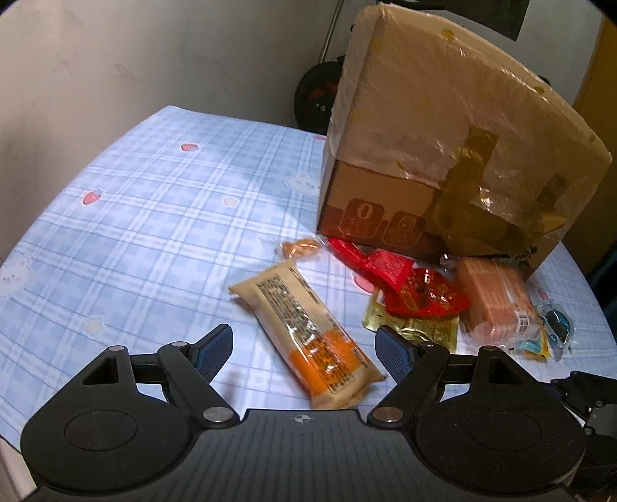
range to the spot at x=422, y=196 = 23 centimeters.
distance the spot at x=390, y=335 to the spot at x=422, y=196 = 15 centimeters.
closer one (the spot at x=415, y=487, the spot at x=465, y=229) = The spot at x=415, y=487.
the spot at x=503, y=187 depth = 20 centimeters.
